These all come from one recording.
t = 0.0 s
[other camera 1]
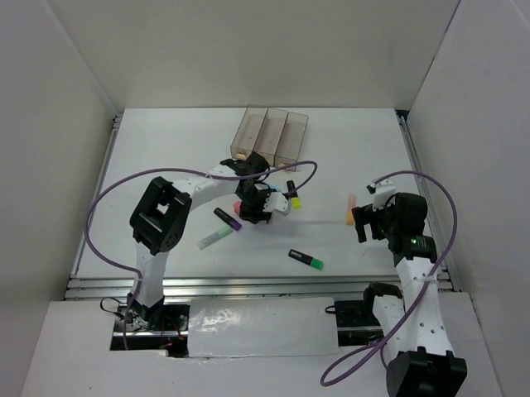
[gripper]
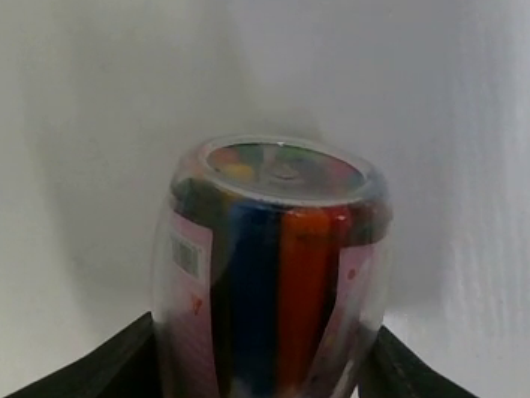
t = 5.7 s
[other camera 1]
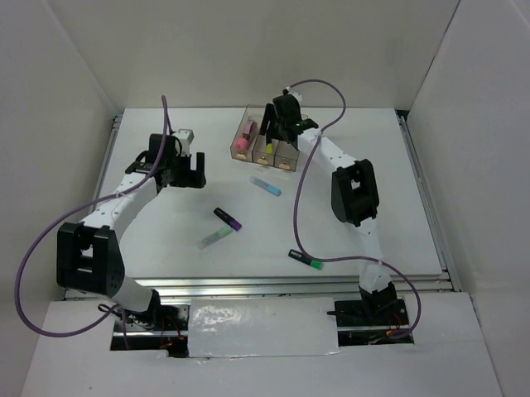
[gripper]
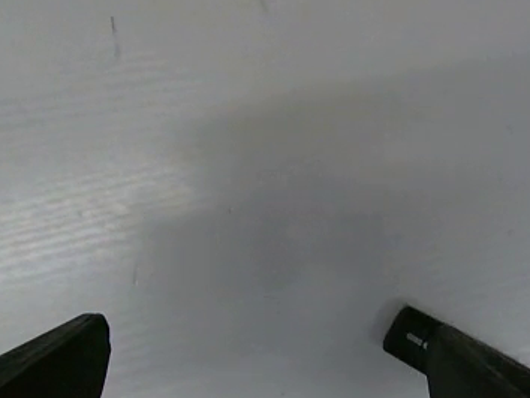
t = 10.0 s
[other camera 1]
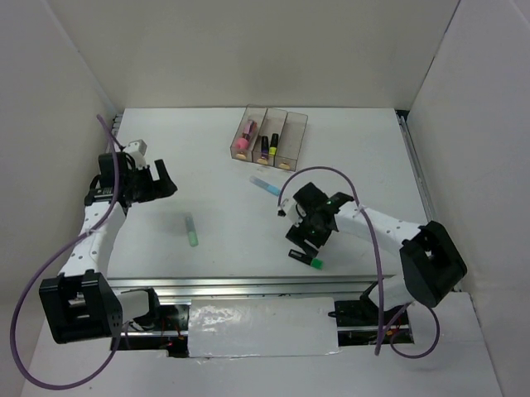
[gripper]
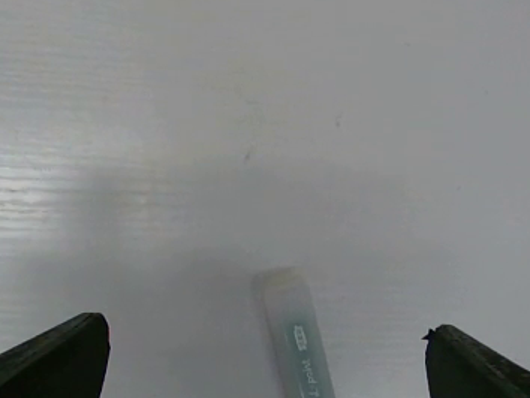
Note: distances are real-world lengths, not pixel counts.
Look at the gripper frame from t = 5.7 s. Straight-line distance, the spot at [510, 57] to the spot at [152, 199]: 0.175 meters.
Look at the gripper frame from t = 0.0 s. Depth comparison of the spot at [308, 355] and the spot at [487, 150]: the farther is the spot at [487, 150].
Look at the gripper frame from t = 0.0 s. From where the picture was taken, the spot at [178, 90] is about 0.140 meters away.
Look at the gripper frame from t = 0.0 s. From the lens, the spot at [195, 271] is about 0.108 meters away.
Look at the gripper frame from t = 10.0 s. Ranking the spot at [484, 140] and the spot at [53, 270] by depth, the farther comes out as the spot at [484, 140].
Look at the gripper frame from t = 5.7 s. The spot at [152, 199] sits 0.260 meters from the camera.
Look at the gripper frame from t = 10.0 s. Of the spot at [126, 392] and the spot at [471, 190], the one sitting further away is the spot at [471, 190].
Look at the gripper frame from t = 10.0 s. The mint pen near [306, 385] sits 0.284 meters from the camera.
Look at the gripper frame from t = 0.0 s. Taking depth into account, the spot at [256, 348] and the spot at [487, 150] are 0.073 meters apart.
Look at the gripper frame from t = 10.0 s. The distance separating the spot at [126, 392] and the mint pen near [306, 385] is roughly 0.087 meters.
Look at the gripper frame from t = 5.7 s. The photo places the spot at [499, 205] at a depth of 0.273 meters.
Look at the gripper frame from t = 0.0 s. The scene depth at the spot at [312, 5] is 0.132 meters.
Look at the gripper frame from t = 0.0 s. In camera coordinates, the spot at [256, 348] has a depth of 0.108 meters.
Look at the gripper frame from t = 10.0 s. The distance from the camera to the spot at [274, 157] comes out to 0.293 meters.
